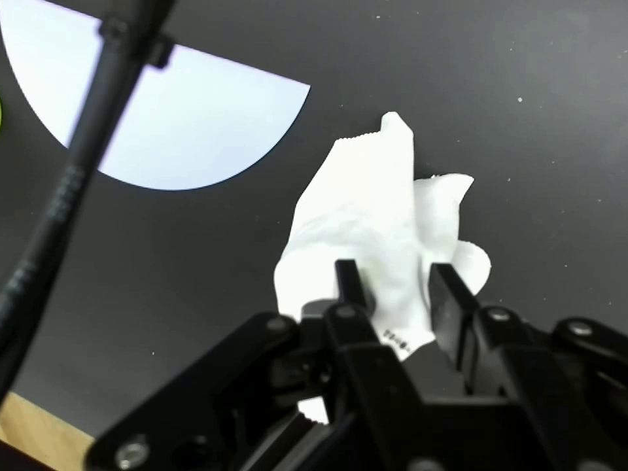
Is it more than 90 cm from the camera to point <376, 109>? no
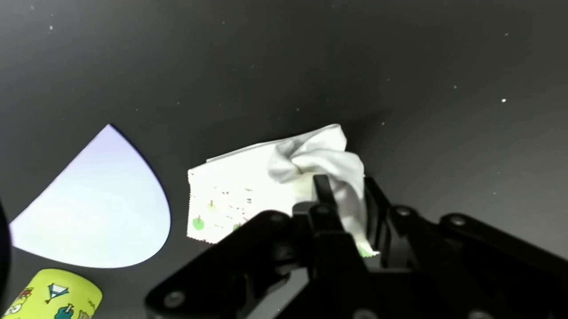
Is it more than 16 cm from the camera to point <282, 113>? yes
